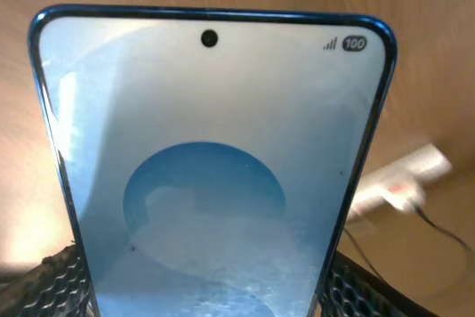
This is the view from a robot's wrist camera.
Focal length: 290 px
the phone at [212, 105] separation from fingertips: 0.06 m
